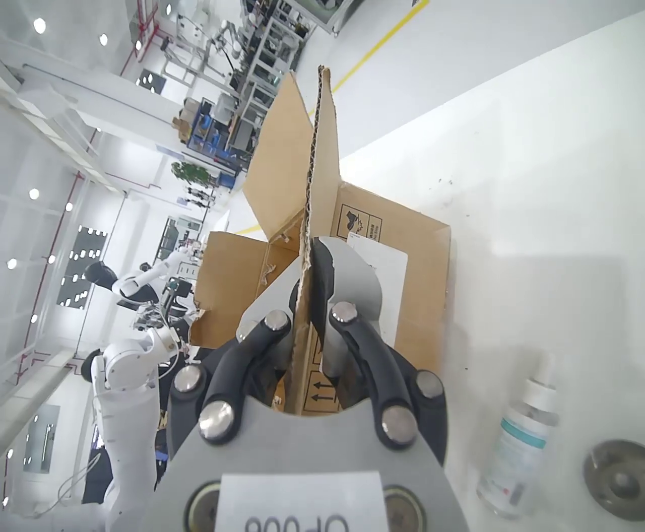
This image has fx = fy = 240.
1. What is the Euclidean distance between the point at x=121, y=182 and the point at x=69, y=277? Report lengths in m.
3.03 meters
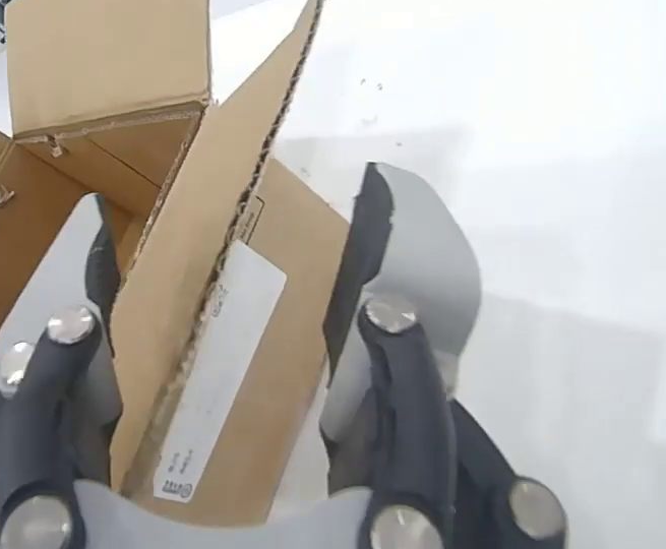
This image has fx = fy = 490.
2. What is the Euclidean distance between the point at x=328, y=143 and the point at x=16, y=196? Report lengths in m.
0.30 meters
